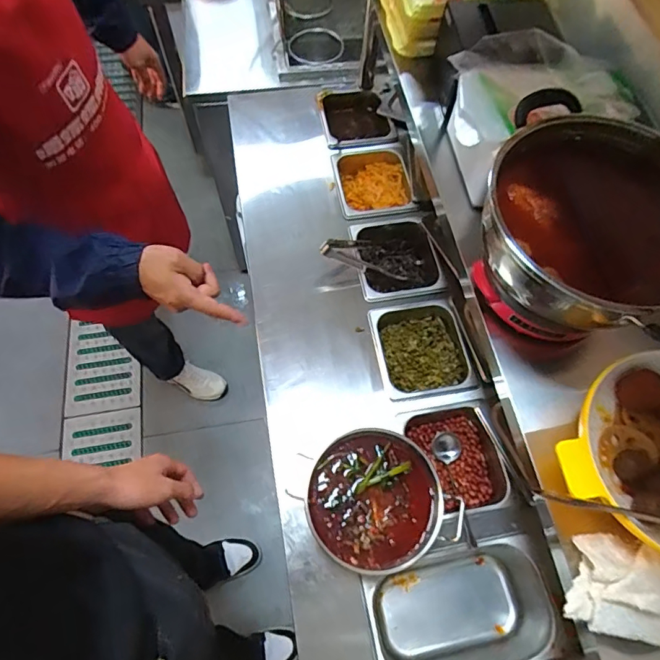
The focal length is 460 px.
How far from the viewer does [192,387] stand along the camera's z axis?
1.495 meters

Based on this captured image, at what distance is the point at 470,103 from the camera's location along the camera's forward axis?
0.611 metres

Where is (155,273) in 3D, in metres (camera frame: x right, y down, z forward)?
(-0.199, -0.064, 0.531)

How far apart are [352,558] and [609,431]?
35.2cm

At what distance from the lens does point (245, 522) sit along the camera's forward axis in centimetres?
135.7

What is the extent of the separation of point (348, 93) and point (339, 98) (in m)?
0.023

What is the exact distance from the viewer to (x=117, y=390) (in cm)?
154.0

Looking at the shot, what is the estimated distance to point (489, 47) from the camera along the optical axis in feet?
2.158

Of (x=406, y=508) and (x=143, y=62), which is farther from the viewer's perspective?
(x=143, y=62)

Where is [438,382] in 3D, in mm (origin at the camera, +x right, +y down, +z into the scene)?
(185, 91, 796)

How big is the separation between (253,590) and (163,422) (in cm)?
56.8

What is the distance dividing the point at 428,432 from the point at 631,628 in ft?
1.224

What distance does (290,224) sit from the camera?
91.4 centimetres

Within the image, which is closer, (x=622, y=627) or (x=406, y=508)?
(x=622, y=627)

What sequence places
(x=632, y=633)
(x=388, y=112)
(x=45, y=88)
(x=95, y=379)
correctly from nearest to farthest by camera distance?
1. (x=632, y=633)
2. (x=45, y=88)
3. (x=388, y=112)
4. (x=95, y=379)

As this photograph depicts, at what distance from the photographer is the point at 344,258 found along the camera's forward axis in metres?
0.832

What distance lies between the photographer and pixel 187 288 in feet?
1.764

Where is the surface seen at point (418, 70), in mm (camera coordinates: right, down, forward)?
(160, -468, 838)

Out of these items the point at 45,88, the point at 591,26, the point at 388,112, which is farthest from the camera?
the point at 388,112

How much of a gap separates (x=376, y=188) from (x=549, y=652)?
821mm

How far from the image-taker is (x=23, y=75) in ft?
1.887

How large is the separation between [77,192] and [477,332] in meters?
0.677

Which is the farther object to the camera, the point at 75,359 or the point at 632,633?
the point at 75,359
